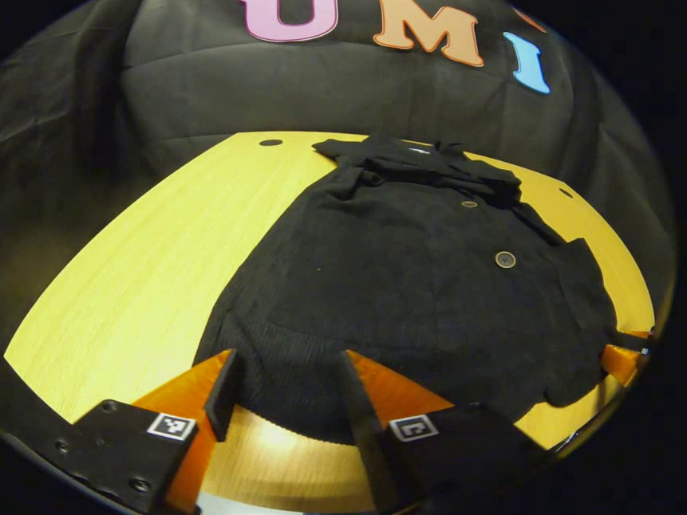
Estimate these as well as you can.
Please tell me the depth of the spot at pixel x=448, y=396 as seen from the camera. -> around 125 millimeters
Tell me the distance from the viewpoint to the spot at pixel x=262, y=316. -> around 160 millimeters
In this picture, how far from the camera is the spot at pixel x=317, y=348? -> around 148 millimeters
Camera distance of the spot at pixel x=183, y=158? -> around 620 millimeters
Does the gap between the lens and the spot at pixel x=238, y=209 exceed 200 millimeters? Reply YES or NO. -> YES
What's the length of the vector from the spot at pixel x=448, y=396 to the spot at pixel x=183, y=158? -> around 874 millimeters
Where along the depth axis is the spot at pixel x=432, y=263, counting from the camera? -> around 217 millimeters
